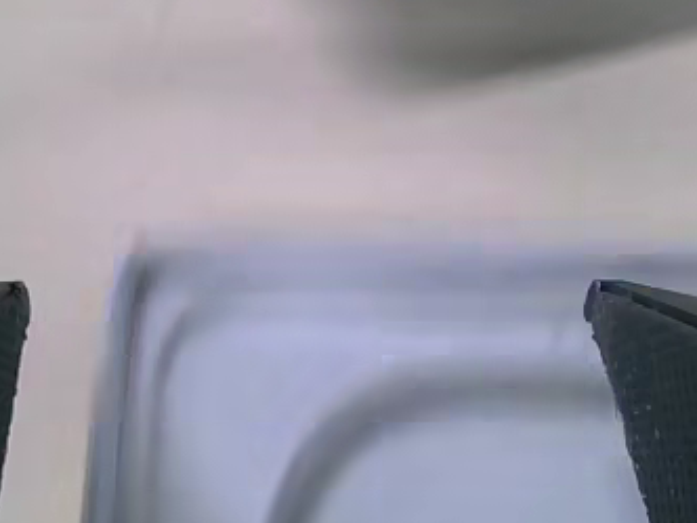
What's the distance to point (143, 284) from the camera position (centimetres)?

14.8

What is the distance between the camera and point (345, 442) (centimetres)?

13.3

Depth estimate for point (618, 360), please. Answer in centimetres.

10.4

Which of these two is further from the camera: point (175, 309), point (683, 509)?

point (175, 309)

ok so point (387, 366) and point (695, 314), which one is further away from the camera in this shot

point (387, 366)

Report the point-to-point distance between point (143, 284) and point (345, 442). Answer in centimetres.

4.6

